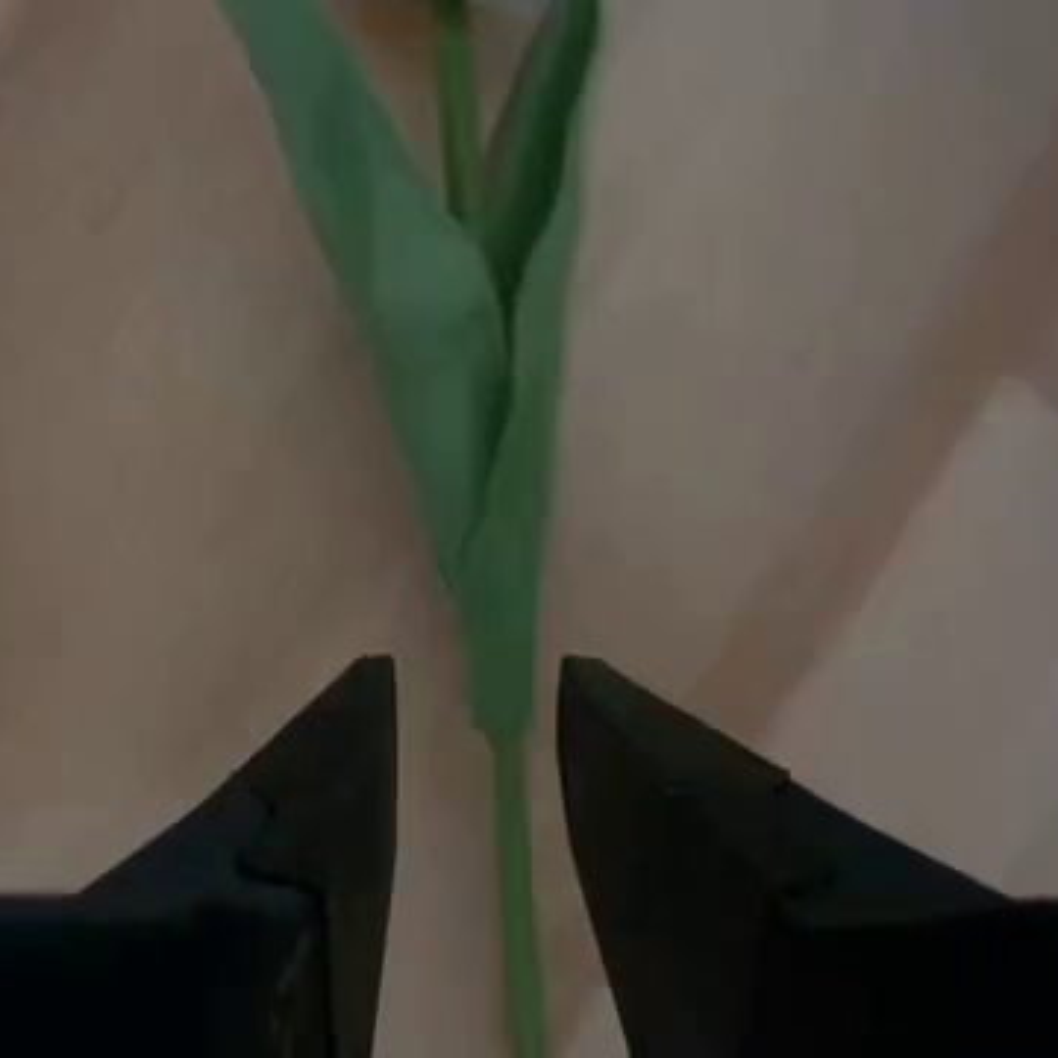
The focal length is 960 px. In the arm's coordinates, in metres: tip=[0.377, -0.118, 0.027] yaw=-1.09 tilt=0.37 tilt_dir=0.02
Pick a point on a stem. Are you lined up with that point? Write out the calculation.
Stem: at (501, 809)
Where the gripper would land: (445, 674)
Error right in the image ≈ 0.008 m
Error up in the image ≈ -0.020 m
Image right, in the arm's axes = (cos(yaw), sin(yaw)) = (cos(-1.09), sin(-1.09)) = (0.462, -0.887)
Image up, in the arm's axes = (-sin(yaw), cos(yaw)) = (0.887, 0.462)
Move = error right * image right + error up * image up = 0.008 * (0.462, -0.887) + (-0.020) * (0.887, 0.462) = (-0.014, -0.016) m
Target = tip + move = (0.377, -0.118) + (-0.014, -0.016) = (0.363, -0.134) m
Length of the move = sqrt((-0.014)^2 + (-0.016)^2) = 0.021 m
Lined up (within 0.02 m)? 0.021 >= 0.02, so no
